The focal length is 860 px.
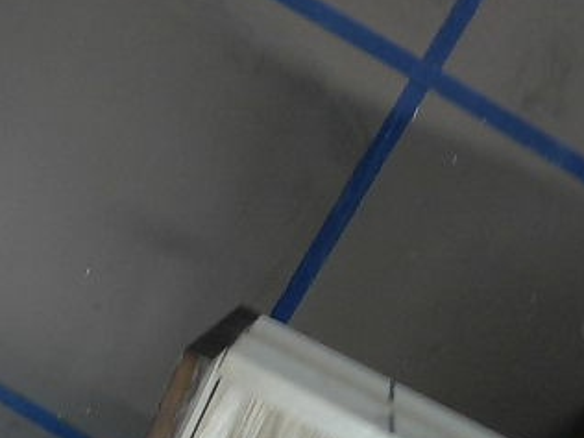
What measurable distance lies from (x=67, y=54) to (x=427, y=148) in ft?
0.58

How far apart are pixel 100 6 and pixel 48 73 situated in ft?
0.13

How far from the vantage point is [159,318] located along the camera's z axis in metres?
0.43

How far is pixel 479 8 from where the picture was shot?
0.40 meters

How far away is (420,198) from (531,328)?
0.271 ft

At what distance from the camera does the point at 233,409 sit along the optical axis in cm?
28.5

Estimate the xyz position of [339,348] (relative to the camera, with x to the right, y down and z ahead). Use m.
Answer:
(0.023, 0.064, 0.424)

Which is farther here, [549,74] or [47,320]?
[47,320]

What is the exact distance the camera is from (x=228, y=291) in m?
0.42

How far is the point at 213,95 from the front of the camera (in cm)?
41.2

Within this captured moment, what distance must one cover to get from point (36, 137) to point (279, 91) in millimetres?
121

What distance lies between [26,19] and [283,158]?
5.49 inches

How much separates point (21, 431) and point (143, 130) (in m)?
0.17

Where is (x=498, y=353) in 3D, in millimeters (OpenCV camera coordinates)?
(100, 66, 420)

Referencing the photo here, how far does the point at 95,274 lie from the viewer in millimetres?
425

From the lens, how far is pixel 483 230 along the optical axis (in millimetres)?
413

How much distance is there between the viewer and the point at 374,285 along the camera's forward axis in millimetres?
419

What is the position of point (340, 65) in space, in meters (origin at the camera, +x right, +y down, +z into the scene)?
(0.022, -0.071, 0.407)

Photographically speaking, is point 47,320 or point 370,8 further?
point 47,320

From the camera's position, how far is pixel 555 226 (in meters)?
0.41
